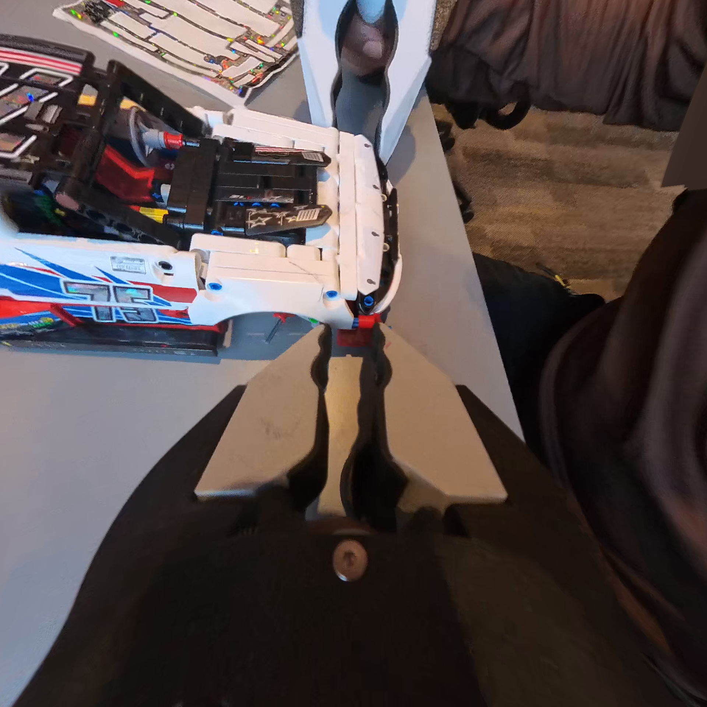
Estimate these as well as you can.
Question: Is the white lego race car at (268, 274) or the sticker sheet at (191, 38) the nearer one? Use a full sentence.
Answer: Of the white lego race car at (268, 274) and the sticker sheet at (191, 38), nearest the camera position is the white lego race car.

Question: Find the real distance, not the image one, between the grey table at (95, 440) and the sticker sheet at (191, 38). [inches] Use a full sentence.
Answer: The direct distance between the grey table at (95, 440) and the sticker sheet at (191, 38) works out to 12.3 in.

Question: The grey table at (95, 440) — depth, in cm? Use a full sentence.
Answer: From the lens, the grey table at (95, 440) is about 13.7 cm away.

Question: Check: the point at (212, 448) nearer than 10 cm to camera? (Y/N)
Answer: Y

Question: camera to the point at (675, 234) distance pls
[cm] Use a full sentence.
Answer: Along the camera's viewing axis, the point at (675, 234) is 21.3 cm out.

